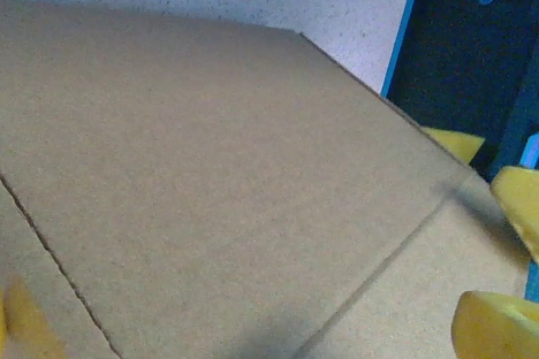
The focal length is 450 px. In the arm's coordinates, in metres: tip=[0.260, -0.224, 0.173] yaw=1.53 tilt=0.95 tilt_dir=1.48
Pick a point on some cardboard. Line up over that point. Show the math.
Cardboard: pixel (217, 233)
Where the gripper would land: (169, 275)
Offset right in the image ≈ 0.023 m
Offset up in the image ≈ -0.006 m (measured in the arm's xy plane; from this camera angle, the point appears above the landing spot)
Image right, in the arm's axes = (cos(yaw), sin(yaw)) = (cos(1.53), sin(1.53)) = (0.041, 0.999)
Image up, in the arm's axes = (-sin(yaw), cos(yaw)) = (-0.999, 0.041)
Move = offset right · image right + offset up · image up = 0.023 · (0.041, 0.999) + (-0.006) · (-0.999, 0.041) = (0.007, 0.023) m
Target = tip + move = (0.260, -0.224) + (0.007, 0.023) = (0.267, -0.201) m
Length of the move = √(0.007² + 0.023²) = 0.024 m
Lined up before the move (within 0.02 m)? 0.024 ≥ 0.02, so no
